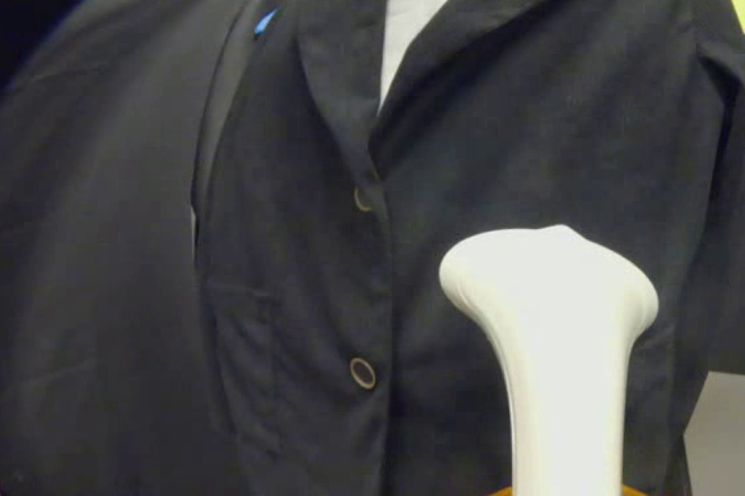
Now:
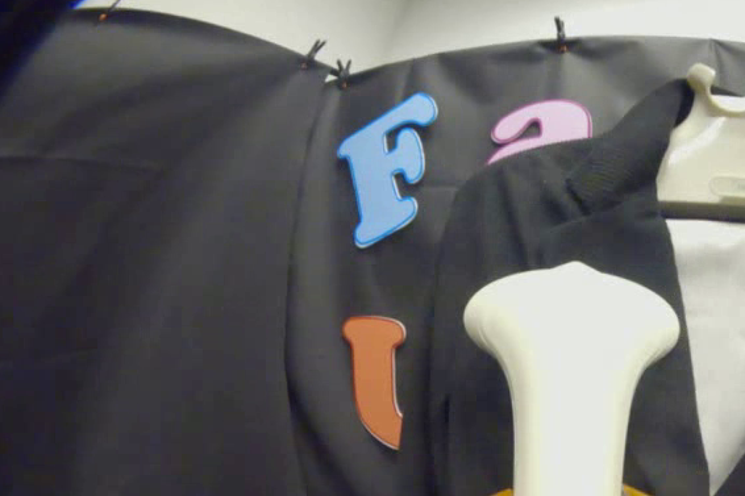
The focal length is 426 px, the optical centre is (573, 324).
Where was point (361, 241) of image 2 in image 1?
hidden
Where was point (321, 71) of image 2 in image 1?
out of view
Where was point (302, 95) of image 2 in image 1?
out of view
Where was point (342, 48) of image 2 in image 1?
out of view
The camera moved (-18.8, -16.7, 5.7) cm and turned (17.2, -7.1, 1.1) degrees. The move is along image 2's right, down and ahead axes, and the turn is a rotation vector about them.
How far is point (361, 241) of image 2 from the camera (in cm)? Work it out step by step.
Same point in image 1: hidden, so can't triangulate
Estimated depth ≈ 76.4 cm
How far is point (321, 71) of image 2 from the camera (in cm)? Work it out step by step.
Same point in image 1: out of view, so can't triangulate
Estimated depth ≈ 72.5 cm
